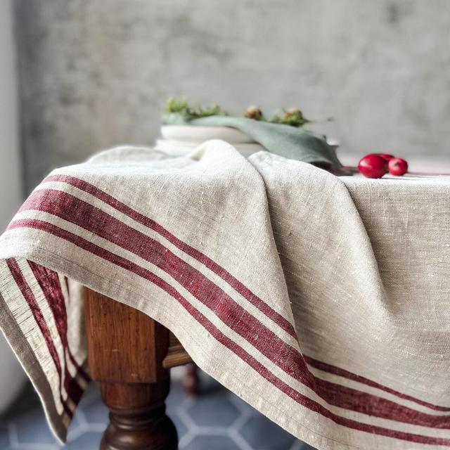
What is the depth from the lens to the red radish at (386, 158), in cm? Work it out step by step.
Edges: (377, 153), (388, 162)
Real span across the line of sight ≈ 1.8 cm
Span in pixels = √((388 - 377)² + (162 - 153)²) = 14 px
Focal length ≈ 480 px
Distance from the camera = focal length × real span / span in pixels = 480 × 1.8 / 14 = 61.7 cm
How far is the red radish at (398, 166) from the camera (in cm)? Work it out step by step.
Edges: (387, 166), (408, 166)
Real span across the line of sight ≈ 2.6 cm
Span in pixels = 408 - 387 = 21 px
Distance from the camera = focal length × real span / span in pixels = 480 × 2.6 / 21 = 59.4 cm
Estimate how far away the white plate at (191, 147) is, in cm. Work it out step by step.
Edges: (154, 146), (264, 150)
Real span across the line of sight ≈ 17.7 cm
Span in pixels = √((264 - 154)² + (150 - 146)²) = 110 px
Distance from the camera = focal length × real span / span in pixels = 480 × 17.7 / 110 = 77.2 cm
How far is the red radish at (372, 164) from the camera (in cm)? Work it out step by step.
Edges: (357, 166), (387, 166)
Real span across the line of sight ≈ 3.7 cm
Span in pixels = 387 - 357 = 30 px
Distance from the camera = focal length × real span / span in pixels = 480 × 3.7 / 30 = 59.2 cm
